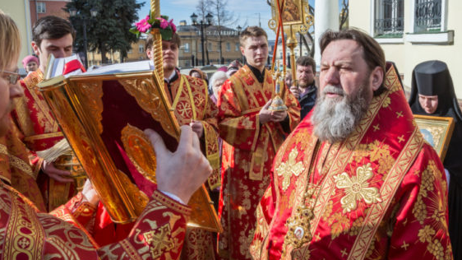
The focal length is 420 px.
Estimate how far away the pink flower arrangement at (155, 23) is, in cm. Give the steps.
Edges: (134, 23), (176, 31)
Physical size ≈ 18.7 cm
Apparent size = √((176 - 134)² + (31 - 23)²) = 43 px
Depth = focal length · physical size / apparent size = 420 · 18.7 / 43 = 182.7 cm
